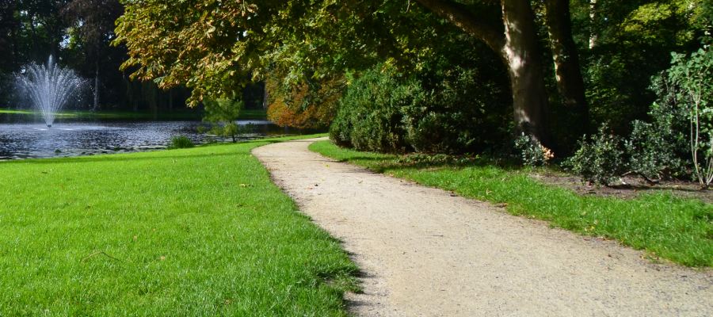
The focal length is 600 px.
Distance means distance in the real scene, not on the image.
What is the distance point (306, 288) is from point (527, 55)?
28.6 feet

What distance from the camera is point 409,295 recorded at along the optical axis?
453cm

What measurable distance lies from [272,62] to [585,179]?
11.9m

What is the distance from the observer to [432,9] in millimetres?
12609

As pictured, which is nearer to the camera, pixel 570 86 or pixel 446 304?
pixel 446 304

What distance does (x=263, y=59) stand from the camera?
15344 mm

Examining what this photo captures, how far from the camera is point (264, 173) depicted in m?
12.2

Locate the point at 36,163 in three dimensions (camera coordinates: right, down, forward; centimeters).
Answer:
(-912, 15, 1719)

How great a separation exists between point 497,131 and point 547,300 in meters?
10.6

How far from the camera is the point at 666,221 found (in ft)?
21.7

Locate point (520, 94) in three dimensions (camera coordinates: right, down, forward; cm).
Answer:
(327, -127, 1198)

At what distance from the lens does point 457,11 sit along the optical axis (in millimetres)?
12375

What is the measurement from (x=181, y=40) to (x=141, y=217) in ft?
17.3

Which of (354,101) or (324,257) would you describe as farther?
(354,101)

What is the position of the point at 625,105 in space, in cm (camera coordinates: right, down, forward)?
(571, -112, 1280)

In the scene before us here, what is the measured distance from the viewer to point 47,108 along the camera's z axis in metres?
48.3

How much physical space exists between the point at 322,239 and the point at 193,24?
22.2 feet

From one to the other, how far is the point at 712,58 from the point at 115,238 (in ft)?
26.7

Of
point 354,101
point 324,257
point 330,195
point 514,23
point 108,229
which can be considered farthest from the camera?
point 354,101

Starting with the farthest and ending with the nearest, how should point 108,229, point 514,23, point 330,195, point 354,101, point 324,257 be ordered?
point 354,101 > point 514,23 > point 330,195 > point 108,229 > point 324,257

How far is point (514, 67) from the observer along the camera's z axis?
1190cm

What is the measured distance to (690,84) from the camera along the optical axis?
8789mm

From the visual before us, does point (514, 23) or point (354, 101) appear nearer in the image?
point (514, 23)
